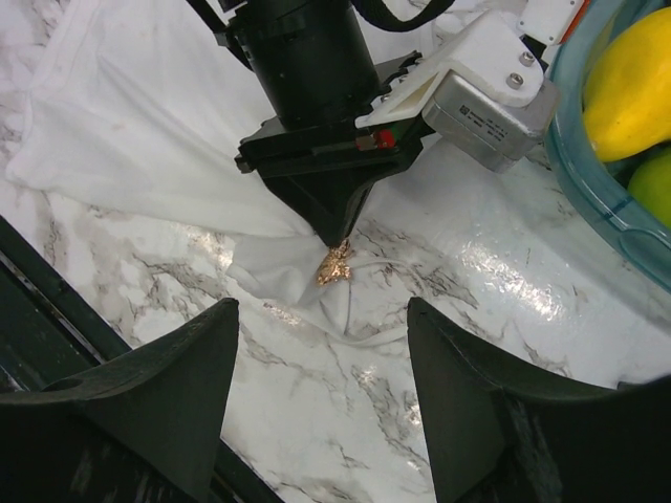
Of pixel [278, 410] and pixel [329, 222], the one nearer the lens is pixel [329, 222].
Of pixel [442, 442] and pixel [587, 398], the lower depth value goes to pixel [587, 398].
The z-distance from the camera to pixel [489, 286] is 0.29 m.
